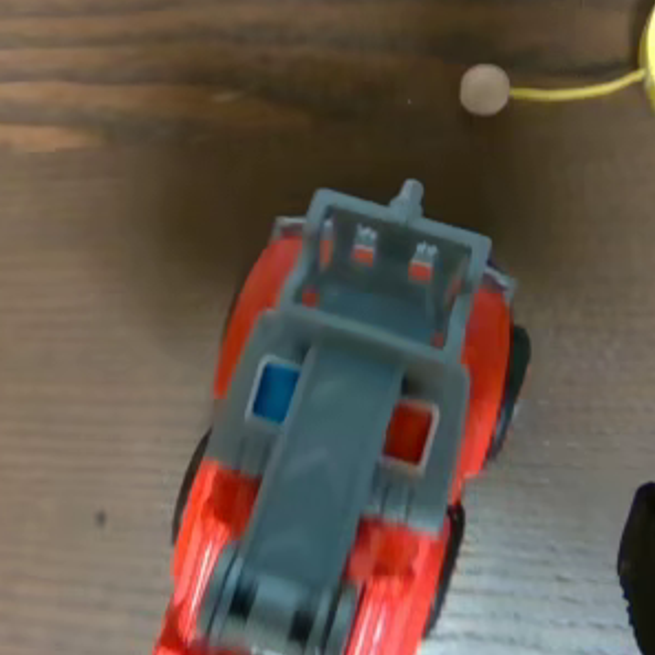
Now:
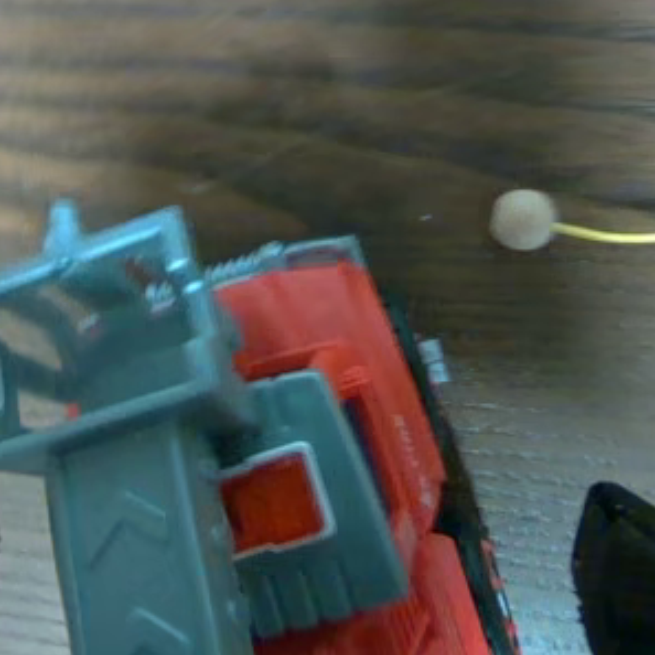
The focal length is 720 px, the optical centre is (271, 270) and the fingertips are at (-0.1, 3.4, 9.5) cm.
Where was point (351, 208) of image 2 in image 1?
[351, 99]
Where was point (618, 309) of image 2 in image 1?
[565, 155]
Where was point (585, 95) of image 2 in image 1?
out of view
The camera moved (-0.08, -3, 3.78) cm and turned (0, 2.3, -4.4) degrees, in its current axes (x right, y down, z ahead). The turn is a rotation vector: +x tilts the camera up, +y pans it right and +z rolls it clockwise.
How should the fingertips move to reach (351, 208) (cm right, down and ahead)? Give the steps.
Same point in image 1: (351, 99)
Lens distortion: small
Without the rotation = (351, 99) rotated by (0, -2.3, 4.4) degrees = (335, 105)
Shift in y = 105 - 208 = -103 px
Pixels from centre = 105 - 270 = -165 px
Depth = (focal length * move down - pixels from centre * move ahead) / shift = (720 * (-3) - (-165) * 3.78) / (-103) = (-2160 - (-623.7)) / (-103) = -1536.3 / (-103) = 14.9 cm
Right of the camera = (x - centre x) * depth / focal length = (351 - 271) * 14.9 / 720 = 1.7 cm
Down from the camera = (y - centre y) * depth / focal length = (208 - 270) * 14.9 / 720 = -1.3 cm
Offset = (right, down, depth) - fingertips = (1.7, -1.3, 14.9) - (-0.1, 3.4, 9.5) = (1.8, -4.7, 5.4) cm
Between the fingers? no
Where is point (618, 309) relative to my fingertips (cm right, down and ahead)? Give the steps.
Same point in image 1: (565, 155)
Lens distortion: small
Without the rotation = (565, 155) rotated by (0, -2.3, 4.4) degrees = (540, 178)
Shift in y = 178 - 309 = -131 px
Pixels from centre = 178 - 270 = -92 px
Depth = (focal length * move down - pixels from centre * move ahead) / shift = (720 * (-3) - (-92) * 3.78) / (-131) = (-2160 - (-347.76)) / (-131) = -1812.24 / (-131) = 13.8 cm
Right of the camera = (x - centre x) * depth / focal length = (618 - 271) * 13.8 / 720 = 6.7 cm
Down from the camera = (y - centre y) * depth / focal length = (309 - 270) * 13.8 / 720 = 0.7 cm
Offset = (right, down, depth) - fingertips = (6.7, 0.7, 13.8) - (-0.1, 3.4, 9.5) = (6.8, -2.7, 4.3) cm
Between the fingers? no
